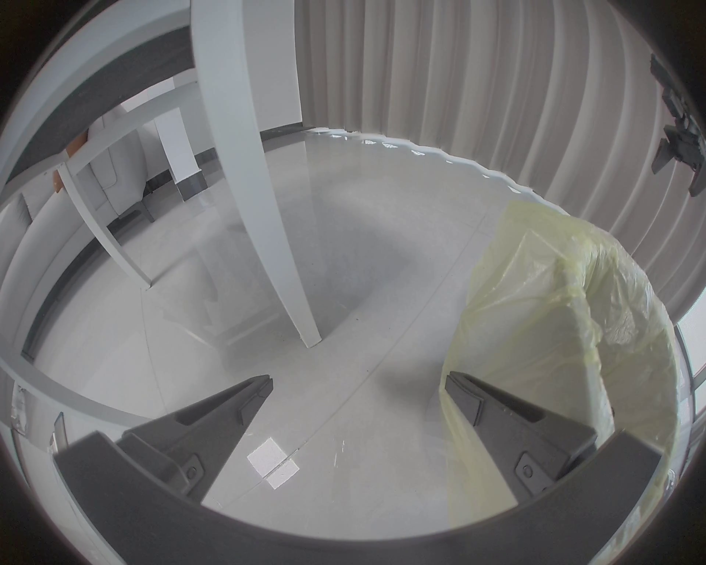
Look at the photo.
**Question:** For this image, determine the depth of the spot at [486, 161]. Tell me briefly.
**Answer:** The spot at [486, 161] is at a depth of 33 inches.

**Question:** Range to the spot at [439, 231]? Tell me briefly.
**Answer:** The spot at [439, 231] is at a depth of 19 inches.

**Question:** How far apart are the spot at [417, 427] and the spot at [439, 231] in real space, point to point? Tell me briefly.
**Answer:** The spot at [417, 427] and the spot at [439, 231] are 18 inches apart.

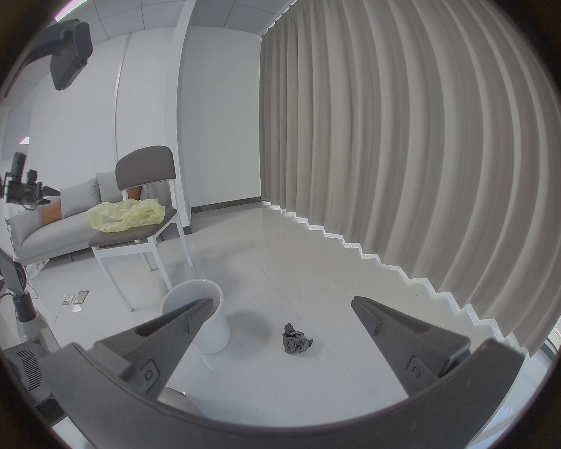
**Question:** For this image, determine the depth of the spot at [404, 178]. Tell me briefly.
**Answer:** The spot at [404, 178] is at a depth of 27 inches.

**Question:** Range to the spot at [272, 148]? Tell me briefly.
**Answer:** The spot at [272, 148] is at a depth of 75 inches.

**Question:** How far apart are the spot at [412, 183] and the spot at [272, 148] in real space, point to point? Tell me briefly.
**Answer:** The spot at [412, 183] and the spot at [272, 148] are 67 inches apart.

